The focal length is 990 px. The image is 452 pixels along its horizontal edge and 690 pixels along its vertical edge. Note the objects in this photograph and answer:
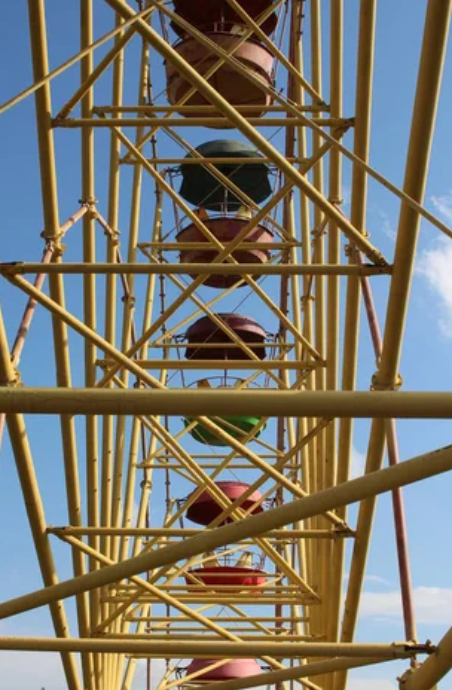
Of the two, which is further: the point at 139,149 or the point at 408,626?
the point at 139,149

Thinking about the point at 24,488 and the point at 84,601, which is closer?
the point at 24,488

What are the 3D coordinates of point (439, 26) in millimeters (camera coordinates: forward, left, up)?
(5617, -1191, 1780)

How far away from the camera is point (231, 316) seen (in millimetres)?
13998

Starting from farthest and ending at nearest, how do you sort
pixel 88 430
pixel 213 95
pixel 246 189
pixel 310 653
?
pixel 246 189, pixel 88 430, pixel 310 653, pixel 213 95

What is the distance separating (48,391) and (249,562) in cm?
1025

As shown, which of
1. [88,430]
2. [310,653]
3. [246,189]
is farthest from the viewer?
[246,189]

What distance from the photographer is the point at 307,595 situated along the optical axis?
11.4m

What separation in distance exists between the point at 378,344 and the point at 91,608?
4.27 m

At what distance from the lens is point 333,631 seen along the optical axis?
403 inches

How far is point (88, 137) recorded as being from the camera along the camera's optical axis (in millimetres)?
8508

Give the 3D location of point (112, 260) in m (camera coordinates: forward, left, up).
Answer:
(10.57, 1.21, 0.89)

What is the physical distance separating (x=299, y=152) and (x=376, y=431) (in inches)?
204

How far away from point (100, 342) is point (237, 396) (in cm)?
265

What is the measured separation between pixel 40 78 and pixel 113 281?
3.17 meters

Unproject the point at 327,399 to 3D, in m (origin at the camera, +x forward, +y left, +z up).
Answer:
(5.27, -0.54, -0.29)

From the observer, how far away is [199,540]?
18.4 ft

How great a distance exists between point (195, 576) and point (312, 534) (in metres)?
5.06

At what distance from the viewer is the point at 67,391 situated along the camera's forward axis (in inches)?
210

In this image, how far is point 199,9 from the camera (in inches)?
452

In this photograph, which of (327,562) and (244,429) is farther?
(244,429)

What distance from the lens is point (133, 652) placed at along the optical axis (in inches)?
305

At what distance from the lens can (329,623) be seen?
10258 mm
